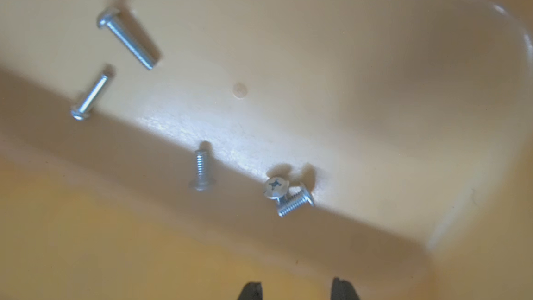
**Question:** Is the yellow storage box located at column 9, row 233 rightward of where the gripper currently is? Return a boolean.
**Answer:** false

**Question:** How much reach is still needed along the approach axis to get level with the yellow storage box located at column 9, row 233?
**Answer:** approximately 2.8 cm

